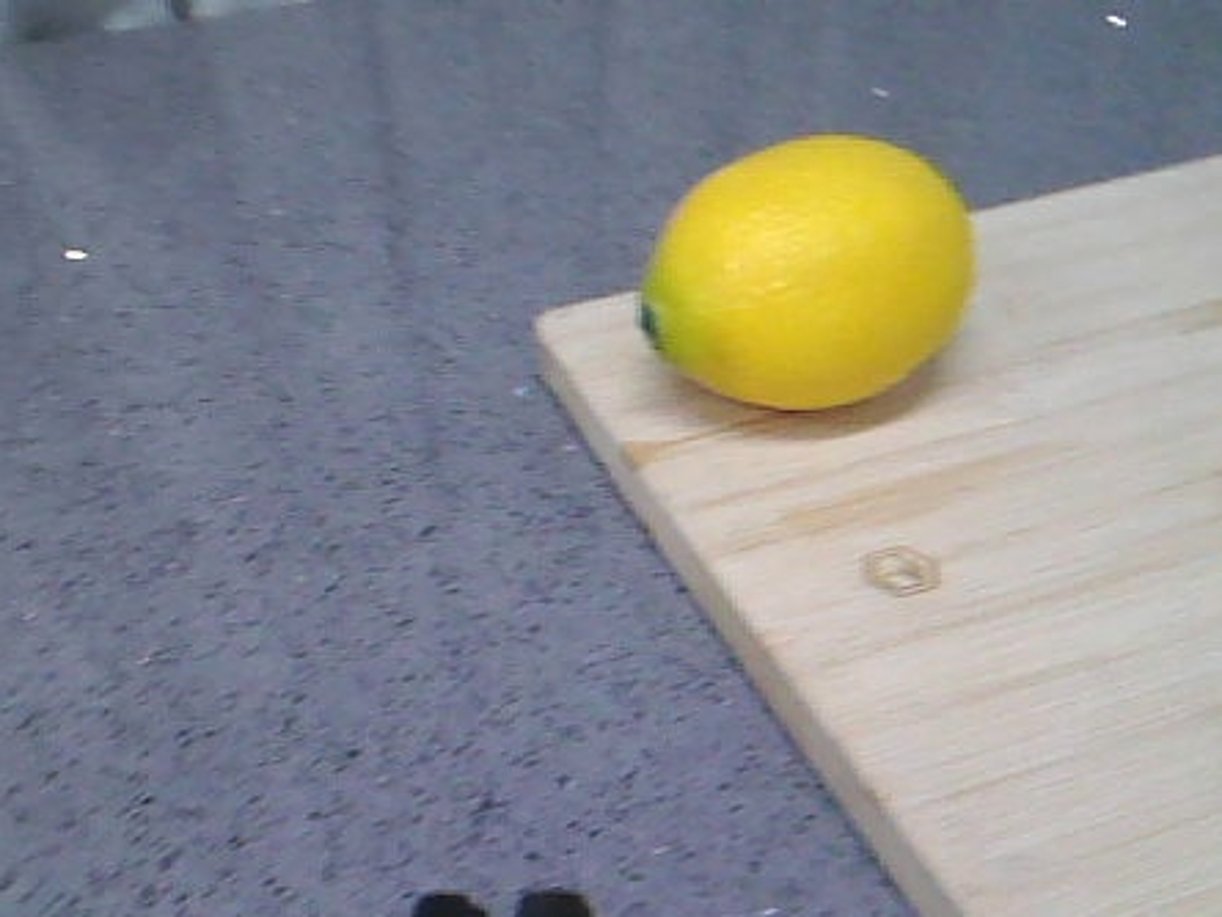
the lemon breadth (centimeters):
7.8
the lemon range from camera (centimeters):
31.1
